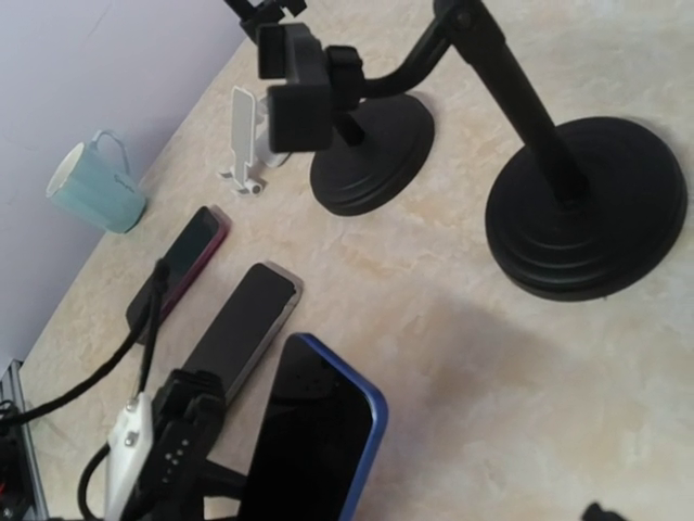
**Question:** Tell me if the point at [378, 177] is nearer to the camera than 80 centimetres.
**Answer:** Yep

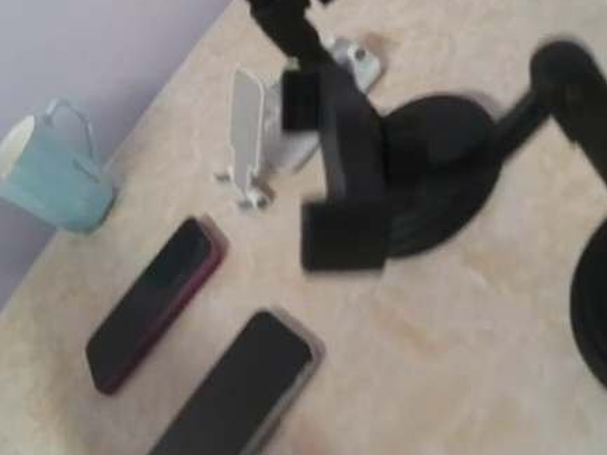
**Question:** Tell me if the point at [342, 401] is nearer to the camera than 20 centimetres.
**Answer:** Nope

